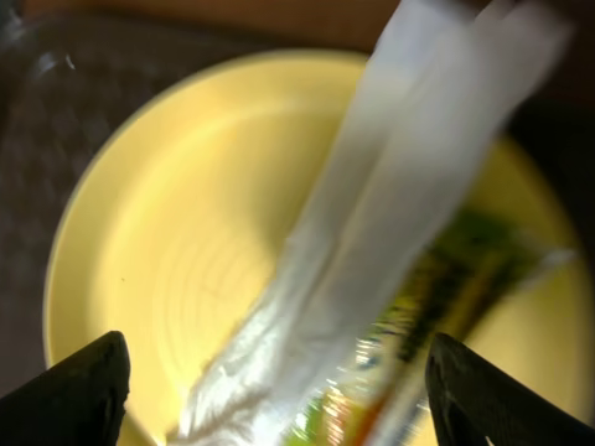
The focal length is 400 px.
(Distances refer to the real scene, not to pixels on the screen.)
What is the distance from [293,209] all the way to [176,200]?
49mm

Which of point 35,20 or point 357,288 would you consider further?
point 35,20

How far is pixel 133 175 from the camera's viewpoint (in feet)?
0.51

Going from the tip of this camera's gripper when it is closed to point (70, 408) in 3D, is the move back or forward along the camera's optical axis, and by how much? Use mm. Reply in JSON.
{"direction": "back", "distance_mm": 29}

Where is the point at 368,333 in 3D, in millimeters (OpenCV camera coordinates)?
(25, 40, 146)

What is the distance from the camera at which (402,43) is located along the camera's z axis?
5.51 inches

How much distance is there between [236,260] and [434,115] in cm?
9.0

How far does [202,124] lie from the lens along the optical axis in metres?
0.15

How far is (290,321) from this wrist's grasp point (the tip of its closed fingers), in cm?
5.6

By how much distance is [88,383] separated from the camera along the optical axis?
72 mm

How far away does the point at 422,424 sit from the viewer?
0.14 metres

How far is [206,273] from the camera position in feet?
0.53

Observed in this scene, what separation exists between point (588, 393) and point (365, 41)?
15.2 cm

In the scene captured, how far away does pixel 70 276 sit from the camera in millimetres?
155

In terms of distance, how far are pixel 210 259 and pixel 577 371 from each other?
0.13 metres

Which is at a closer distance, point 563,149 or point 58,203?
point 563,149

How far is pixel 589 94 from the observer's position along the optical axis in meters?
0.15

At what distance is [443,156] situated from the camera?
141mm

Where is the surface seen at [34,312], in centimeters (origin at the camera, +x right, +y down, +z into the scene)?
(-11.9, 4.1, 17.4)

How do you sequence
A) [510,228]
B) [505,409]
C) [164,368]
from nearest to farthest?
[505,409]
[510,228]
[164,368]

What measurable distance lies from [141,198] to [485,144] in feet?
0.43

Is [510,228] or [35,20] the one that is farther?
[35,20]

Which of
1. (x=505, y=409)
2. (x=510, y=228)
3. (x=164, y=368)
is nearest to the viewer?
(x=505, y=409)

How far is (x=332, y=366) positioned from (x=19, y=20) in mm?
210

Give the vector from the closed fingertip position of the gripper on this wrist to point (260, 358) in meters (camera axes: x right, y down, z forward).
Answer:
(-0.008, 0.016, 0.054)

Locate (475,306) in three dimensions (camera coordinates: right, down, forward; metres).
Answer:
(0.060, 0.028, 0.140)

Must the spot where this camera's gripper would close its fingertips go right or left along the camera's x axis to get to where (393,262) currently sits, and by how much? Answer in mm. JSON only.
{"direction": "right", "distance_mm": 40}
